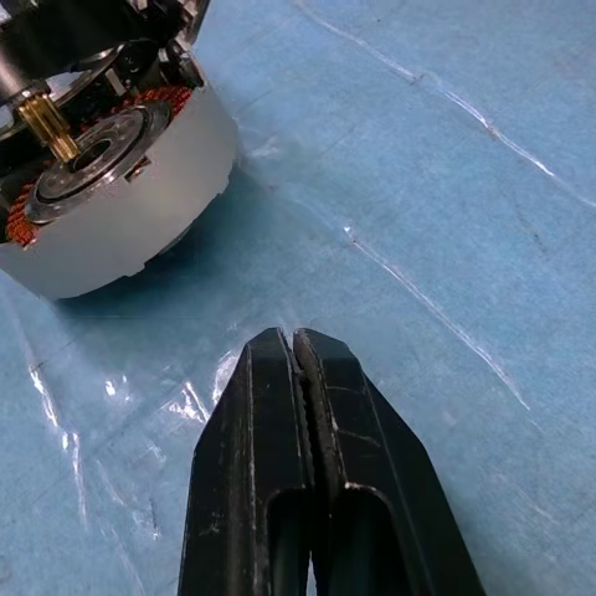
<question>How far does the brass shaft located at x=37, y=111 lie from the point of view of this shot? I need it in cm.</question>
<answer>The depth is 12.5 cm.</answer>
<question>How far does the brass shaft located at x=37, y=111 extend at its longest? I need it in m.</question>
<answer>I'd put the brass shaft located at x=37, y=111 at 0.020 m.</answer>
